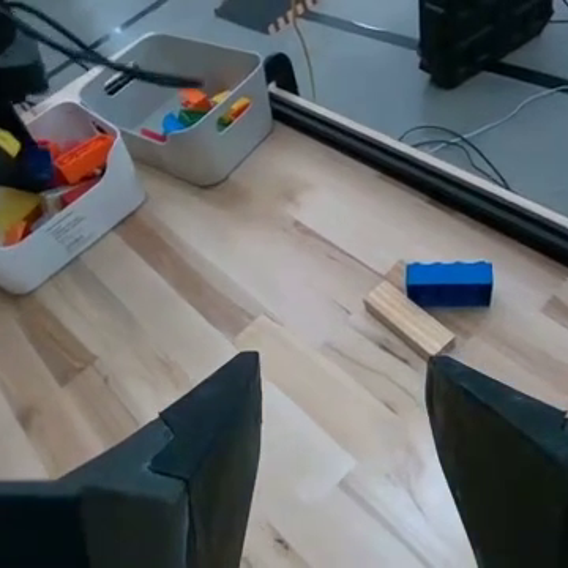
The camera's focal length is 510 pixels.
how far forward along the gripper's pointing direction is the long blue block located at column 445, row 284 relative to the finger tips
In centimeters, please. 26.8
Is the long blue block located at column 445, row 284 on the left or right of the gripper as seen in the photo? right
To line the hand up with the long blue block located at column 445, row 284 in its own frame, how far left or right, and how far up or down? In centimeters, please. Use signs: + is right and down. (10.2, 7.8)
